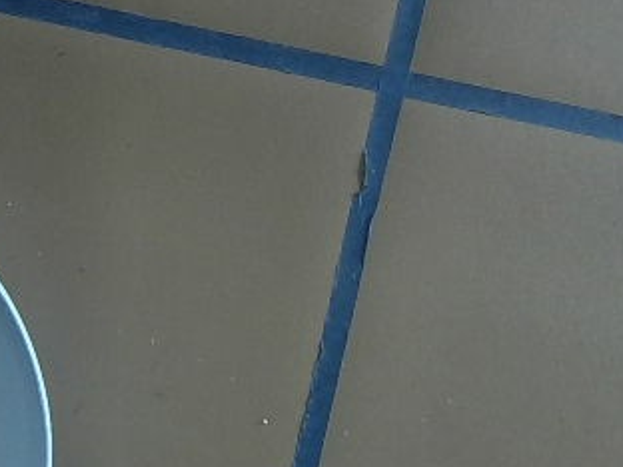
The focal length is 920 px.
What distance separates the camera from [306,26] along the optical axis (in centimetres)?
35.2

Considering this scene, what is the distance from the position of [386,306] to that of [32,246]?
0.140 metres

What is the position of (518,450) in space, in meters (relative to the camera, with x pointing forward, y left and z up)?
(0.383, -0.081, -0.086)

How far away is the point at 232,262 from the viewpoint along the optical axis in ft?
1.179

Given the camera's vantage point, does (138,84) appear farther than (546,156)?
No

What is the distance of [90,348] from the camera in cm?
35.8

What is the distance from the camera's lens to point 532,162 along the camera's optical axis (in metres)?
0.369

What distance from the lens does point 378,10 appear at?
35.5 centimetres

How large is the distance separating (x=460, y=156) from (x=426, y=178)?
0.015m

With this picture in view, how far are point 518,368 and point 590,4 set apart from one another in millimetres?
143

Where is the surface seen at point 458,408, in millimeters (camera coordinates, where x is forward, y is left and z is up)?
(378, -57, -69)

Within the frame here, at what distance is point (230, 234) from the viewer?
358mm

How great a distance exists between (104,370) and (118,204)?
0.066 metres

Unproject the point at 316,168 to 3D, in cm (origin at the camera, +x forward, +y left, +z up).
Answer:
(35.9, -0.2, 2.5)

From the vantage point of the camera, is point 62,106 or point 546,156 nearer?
point 62,106

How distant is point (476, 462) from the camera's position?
381mm

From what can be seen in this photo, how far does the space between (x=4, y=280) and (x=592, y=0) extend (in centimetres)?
25.1

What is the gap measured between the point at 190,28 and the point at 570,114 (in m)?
0.150

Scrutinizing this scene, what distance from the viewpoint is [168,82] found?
348 millimetres

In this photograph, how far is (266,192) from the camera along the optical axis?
358 millimetres
